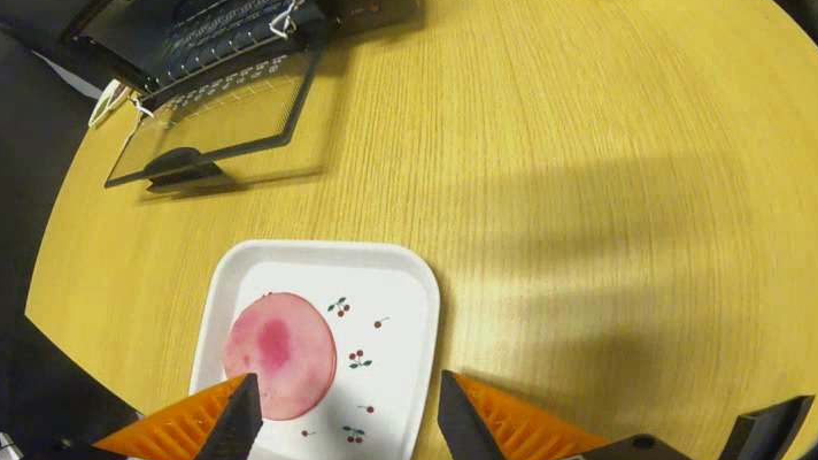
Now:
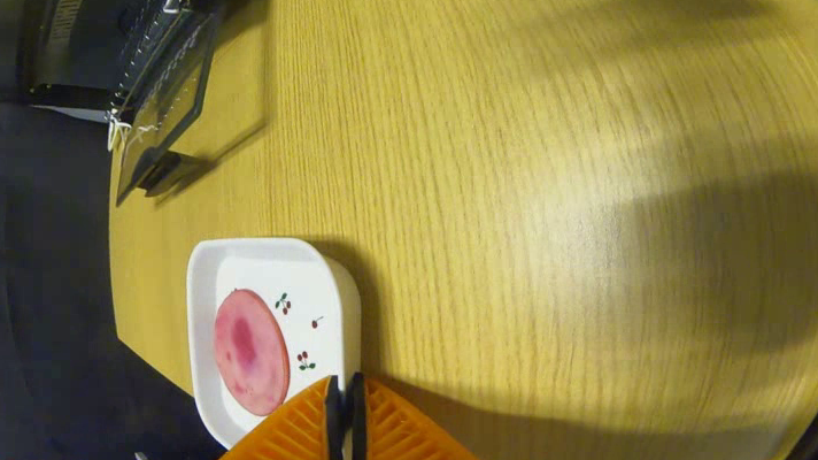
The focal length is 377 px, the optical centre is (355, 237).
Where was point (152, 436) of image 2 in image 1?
[22, 420]
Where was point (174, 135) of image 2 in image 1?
[240, 148]
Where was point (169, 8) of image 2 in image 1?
[274, 28]
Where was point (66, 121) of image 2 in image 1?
[53, 79]
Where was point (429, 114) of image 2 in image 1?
[487, 215]
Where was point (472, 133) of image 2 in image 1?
[517, 239]
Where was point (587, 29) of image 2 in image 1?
[615, 190]
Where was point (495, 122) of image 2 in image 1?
[535, 235]
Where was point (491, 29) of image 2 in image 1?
[551, 169]
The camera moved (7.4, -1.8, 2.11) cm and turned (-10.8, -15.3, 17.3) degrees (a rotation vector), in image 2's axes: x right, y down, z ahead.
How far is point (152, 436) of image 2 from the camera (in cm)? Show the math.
Same point in image 1: (22, 420)
Lens distortion: too large to triangulate
Depth by eye ≈ 71.0 cm
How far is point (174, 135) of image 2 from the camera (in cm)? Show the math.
Same point in image 1: (240, 148)
Lens distortion: too large to triangulate
Depth by eye ≈ 19.4 cm
